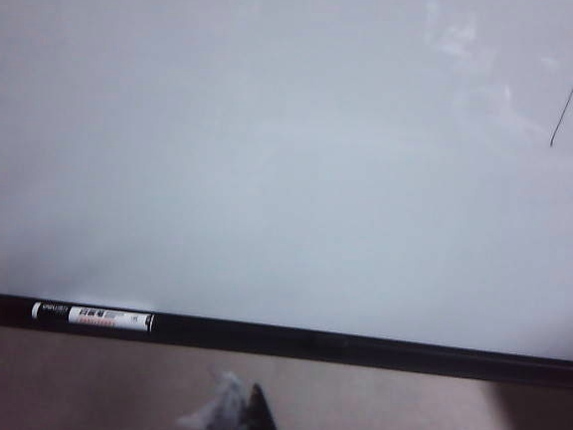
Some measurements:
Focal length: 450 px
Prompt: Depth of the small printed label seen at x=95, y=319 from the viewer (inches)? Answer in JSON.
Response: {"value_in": 17.9}

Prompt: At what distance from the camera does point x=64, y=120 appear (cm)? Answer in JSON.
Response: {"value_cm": 38.4}

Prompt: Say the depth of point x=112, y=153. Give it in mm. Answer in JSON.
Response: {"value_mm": 394}

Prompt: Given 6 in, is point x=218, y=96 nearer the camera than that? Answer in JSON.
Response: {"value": false}

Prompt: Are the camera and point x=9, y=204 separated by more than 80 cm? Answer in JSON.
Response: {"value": false}

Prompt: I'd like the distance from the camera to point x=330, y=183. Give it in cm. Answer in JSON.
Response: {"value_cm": 39.2}

